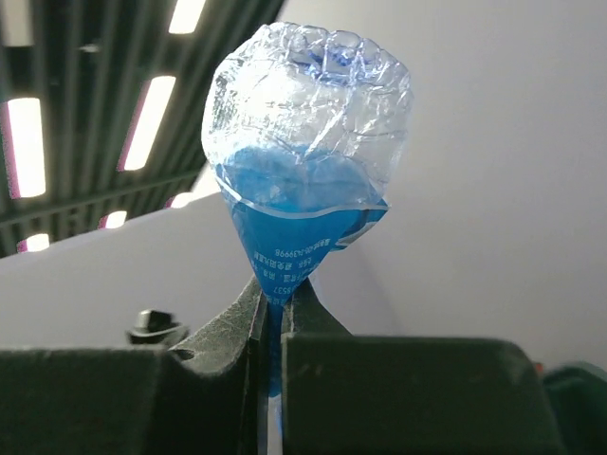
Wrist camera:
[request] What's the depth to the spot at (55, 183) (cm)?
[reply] 282.2
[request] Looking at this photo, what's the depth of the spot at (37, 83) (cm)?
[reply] 199.0
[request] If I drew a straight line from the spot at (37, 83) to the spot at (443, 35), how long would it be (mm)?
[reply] 2024
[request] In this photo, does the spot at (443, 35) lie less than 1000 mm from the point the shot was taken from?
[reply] Yes.
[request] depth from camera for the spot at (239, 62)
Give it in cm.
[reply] 11.4
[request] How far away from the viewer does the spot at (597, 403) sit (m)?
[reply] 0.430
